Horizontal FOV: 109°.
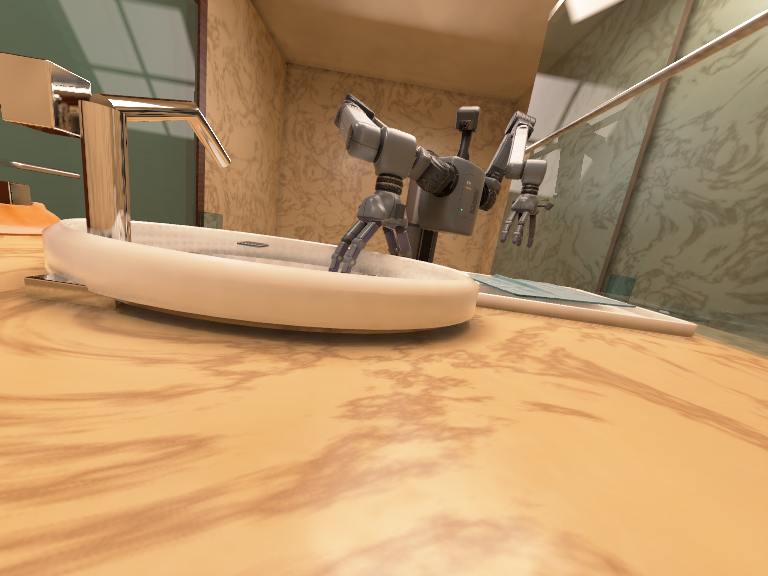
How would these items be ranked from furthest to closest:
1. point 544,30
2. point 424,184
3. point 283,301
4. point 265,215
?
point 265,215 > point 544,30 > point 424,184 > point 283,301

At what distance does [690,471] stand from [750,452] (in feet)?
0.28

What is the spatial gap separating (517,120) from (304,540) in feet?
5.11

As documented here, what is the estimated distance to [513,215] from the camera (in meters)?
1.03

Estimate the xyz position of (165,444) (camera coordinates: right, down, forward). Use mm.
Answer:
(-110, 79, 137)

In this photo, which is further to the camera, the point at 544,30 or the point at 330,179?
the point at 330,179

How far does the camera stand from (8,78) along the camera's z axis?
0.851ft

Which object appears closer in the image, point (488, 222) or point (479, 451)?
point (479, 451)

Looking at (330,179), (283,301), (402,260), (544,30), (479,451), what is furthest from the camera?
(330,179)

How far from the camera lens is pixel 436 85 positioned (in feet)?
9.29

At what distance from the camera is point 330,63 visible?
8.964 feet

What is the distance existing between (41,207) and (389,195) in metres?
0.89

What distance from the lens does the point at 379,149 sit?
0.55 metres

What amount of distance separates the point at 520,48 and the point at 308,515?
3035 mm

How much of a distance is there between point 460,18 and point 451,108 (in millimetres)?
1007

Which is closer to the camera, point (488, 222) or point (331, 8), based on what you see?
point (331, 8)

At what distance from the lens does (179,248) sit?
54.6cm

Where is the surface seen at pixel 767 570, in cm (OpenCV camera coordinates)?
(17.0, 12.5, 12.1)

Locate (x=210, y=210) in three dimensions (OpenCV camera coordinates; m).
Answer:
(-1.234, -0.551, 1.939)

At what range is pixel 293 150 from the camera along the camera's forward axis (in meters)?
3.00

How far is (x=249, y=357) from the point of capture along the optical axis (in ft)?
0.76

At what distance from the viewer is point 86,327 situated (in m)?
0.24

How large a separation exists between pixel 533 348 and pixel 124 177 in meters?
0.53
